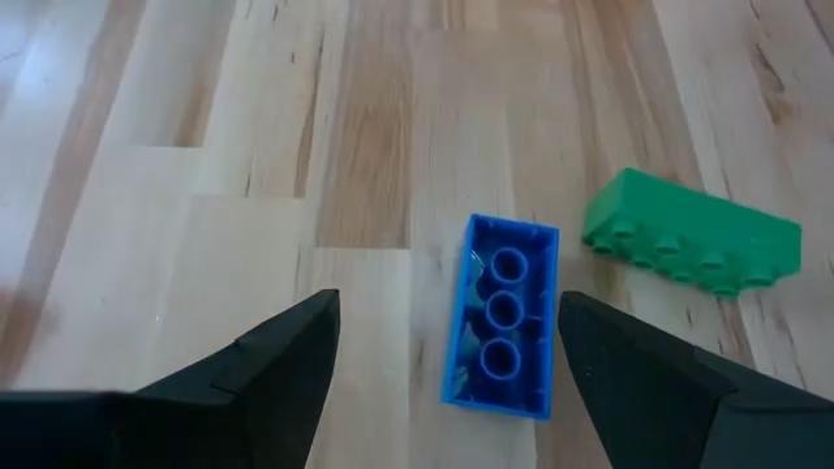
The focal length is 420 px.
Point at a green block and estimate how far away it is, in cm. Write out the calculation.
Pixel: (717, 245)
Endpoints: (679, 282), (708, 194)
Size in pixels = √((708 − 679)² + (282 − 194)²) = 93 px
True size ≈ 3.5 cm
Depth = focal length × true size ÷ size in pixels = 420 × 3.5 ÷ 93 = 15.8 cm
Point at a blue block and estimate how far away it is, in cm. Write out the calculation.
Pixel: (499, 353)
Endpoints: (494, 411), (521, 221)
Size in pixels = √((521 − 494)² + (411 − 221)²) = 192 px
True size ≈ 6.3 cm
Depth = focal length × true size ÷ size in pixels = 420 × 6.3 ÷ 192 = 13.8 cm
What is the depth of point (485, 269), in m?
0.146
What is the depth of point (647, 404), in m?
0.073
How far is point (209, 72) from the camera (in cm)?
19.5
